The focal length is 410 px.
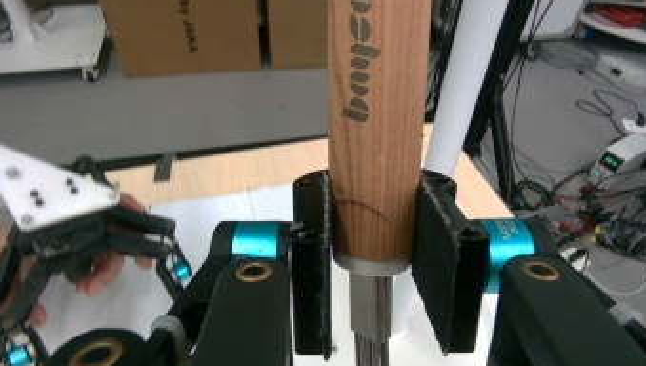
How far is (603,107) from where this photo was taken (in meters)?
1.924

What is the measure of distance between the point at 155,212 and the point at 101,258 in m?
0.154

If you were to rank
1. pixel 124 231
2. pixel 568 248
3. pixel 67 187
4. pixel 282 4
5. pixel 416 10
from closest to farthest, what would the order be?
1. pixel 416 10
2. pixel 67 187
3. pixel 124 231
4. pixel 568 248
5. pixel 282 4

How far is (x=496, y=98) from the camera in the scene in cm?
137.1

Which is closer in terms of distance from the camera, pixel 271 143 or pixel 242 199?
pixel 242 199

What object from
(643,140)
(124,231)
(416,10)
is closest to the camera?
(416,10)

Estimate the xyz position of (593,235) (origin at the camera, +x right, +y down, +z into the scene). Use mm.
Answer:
(888, 172, 1337)

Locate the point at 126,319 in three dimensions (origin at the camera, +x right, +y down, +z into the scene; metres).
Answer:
(-0.195, 0.135, 0.407)

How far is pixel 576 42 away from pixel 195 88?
216.4 cm

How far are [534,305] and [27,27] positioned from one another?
2.377 meters

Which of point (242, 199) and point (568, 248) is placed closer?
point (242, 199)

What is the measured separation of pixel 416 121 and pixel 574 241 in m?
1.480

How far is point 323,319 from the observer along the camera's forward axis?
8.3 cm

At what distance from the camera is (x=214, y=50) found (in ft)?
6.119

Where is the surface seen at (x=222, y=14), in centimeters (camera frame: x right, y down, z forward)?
(-42.8, -71.4, 176.6)

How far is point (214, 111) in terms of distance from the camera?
172.5 centimetres

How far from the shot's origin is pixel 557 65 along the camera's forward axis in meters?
2.202

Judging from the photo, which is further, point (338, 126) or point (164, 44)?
point (164, 44)

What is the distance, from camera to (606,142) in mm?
1733

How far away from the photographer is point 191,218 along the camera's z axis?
0.505 meters

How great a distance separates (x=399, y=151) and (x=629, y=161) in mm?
1690

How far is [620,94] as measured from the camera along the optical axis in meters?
2.011

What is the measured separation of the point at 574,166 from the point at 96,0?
2.539m
